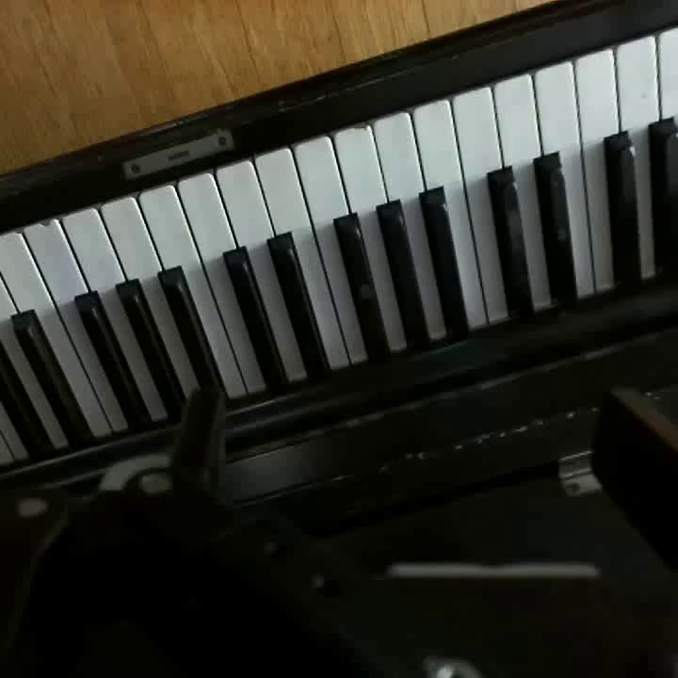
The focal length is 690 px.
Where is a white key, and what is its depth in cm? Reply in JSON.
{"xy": [277, 166], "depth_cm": 40.0}
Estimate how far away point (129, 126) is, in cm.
106.7
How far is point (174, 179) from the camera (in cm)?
41.8
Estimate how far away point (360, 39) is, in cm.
104.4
